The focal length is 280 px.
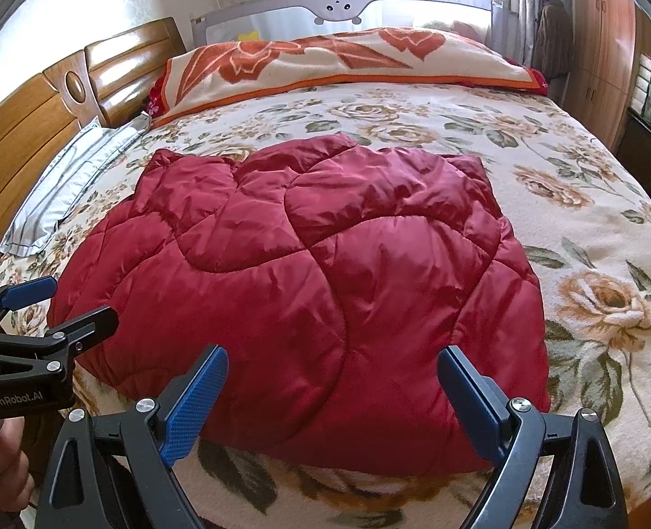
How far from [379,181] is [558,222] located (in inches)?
11.69

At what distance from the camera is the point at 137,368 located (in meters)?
0.15

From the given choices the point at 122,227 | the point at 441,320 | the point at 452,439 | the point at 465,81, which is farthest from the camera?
the point at 465,81

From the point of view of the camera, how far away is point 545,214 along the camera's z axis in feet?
0.99

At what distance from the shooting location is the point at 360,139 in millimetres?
477

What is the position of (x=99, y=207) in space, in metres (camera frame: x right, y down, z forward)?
(-0.544, -0.140, 0.495)

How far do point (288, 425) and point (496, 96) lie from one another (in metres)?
1.00

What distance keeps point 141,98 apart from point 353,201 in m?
1.49

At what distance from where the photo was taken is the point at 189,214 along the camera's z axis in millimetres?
230

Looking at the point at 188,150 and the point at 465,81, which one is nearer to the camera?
the point at 188,150

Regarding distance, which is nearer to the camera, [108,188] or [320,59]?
[108,188]

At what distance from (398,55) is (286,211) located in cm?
89.2

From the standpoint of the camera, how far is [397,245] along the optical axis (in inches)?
6.96

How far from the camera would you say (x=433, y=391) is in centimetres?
12.9

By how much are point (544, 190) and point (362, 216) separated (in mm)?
374

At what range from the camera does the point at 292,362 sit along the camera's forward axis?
144 millimetres

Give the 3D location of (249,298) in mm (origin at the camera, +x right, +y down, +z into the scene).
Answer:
(-45, 20, 162)

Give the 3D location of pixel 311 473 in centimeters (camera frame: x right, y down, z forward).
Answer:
(-1.1, 15.0, 15.9)

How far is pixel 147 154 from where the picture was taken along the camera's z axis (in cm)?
63.3

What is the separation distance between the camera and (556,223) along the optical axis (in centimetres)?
28.7

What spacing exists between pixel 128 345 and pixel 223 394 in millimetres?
86

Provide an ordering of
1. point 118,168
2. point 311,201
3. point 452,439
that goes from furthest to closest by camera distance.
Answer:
point 118,168, point 311,201, point 452,439

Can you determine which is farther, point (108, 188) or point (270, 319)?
point (108, 188)
